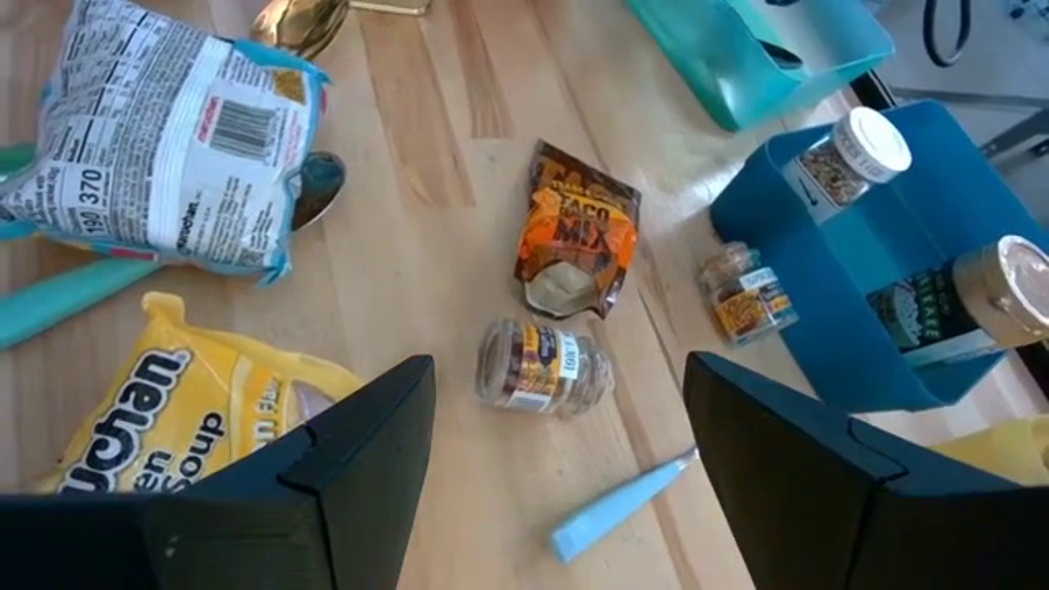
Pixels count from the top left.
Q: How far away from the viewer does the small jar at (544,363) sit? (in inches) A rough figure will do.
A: ~9in.
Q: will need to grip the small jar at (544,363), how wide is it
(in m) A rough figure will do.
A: ~0.04m.
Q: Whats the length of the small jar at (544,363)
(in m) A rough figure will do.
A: ~0.06m.
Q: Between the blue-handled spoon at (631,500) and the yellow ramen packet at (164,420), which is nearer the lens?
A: The yellow ramen packet.
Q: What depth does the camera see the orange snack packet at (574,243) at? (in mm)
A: ~292mm.
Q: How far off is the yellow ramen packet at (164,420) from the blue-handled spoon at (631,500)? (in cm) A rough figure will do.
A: ~20cm.
